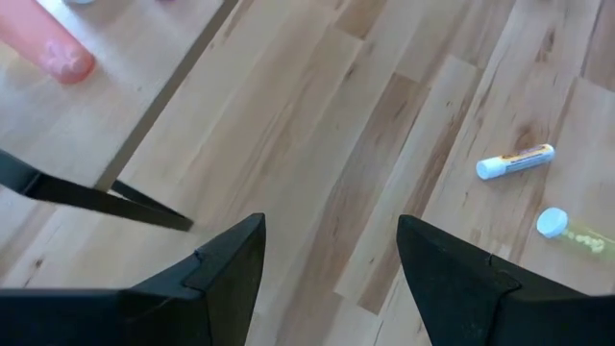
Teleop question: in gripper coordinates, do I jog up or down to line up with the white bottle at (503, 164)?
Down.
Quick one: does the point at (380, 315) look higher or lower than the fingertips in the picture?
Lower.
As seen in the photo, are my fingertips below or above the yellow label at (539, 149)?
Below.
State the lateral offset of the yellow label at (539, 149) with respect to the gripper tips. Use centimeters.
21.0 cm to the right.
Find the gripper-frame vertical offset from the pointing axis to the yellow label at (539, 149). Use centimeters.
2.2 cm down.
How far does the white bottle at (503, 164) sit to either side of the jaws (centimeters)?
17.1 cm to the right.
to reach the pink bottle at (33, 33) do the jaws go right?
No.
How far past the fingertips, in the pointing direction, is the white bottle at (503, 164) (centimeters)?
About 18.1 cm.
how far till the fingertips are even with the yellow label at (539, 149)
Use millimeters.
About 191 mm.
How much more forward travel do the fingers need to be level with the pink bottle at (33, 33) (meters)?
About 0.057 m.
